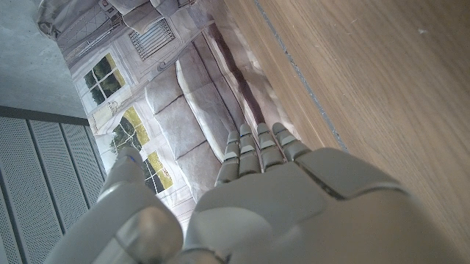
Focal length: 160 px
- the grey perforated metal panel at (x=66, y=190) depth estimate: 1185 millimeters
